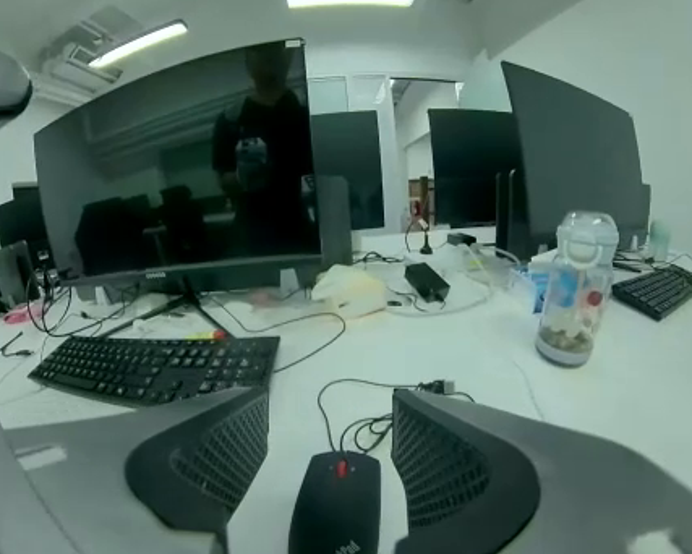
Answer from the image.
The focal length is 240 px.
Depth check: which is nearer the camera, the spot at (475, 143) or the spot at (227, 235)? The spot at (227, 235) is nearer.
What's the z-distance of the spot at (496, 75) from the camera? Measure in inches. Around 71 inches.
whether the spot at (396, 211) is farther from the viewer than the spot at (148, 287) yes
